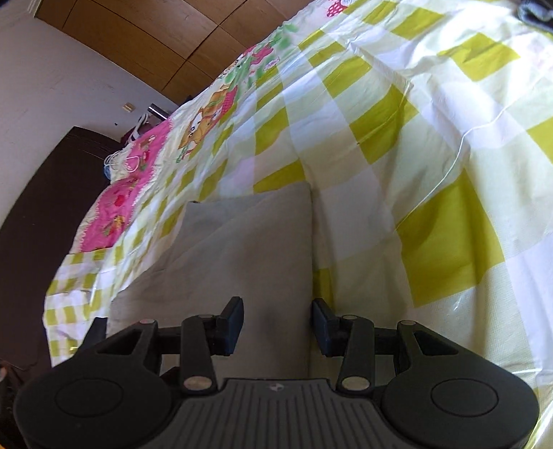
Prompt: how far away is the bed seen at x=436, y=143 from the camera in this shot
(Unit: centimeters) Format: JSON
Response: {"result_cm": 13.3}

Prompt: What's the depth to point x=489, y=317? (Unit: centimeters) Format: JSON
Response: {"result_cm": 7.7}

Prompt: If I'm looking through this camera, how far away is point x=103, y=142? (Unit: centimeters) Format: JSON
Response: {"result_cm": 134.0}

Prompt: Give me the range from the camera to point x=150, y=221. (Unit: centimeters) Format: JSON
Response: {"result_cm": 58.1}

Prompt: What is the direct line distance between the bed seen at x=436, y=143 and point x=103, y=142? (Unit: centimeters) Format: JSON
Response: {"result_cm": 173.0}

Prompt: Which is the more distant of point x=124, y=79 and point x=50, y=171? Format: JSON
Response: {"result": "point x=124, y=79"}

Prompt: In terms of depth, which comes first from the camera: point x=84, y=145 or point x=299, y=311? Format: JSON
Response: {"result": "point x=299, y=311"}

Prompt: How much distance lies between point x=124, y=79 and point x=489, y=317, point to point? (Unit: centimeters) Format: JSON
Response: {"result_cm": 263.7}

